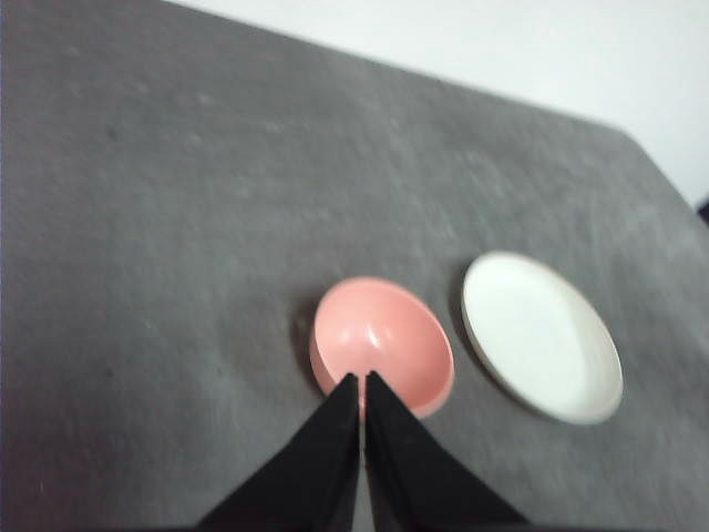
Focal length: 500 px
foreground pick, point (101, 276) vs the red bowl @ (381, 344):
Point (101, 276)
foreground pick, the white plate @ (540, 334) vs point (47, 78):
Point (47, 78)
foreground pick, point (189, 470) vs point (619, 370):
Point (189, 470)
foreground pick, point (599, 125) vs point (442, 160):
Point (442, 160)
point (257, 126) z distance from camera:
0.57 m
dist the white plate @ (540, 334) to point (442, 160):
0.28 m
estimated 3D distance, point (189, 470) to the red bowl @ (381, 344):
0.19 m
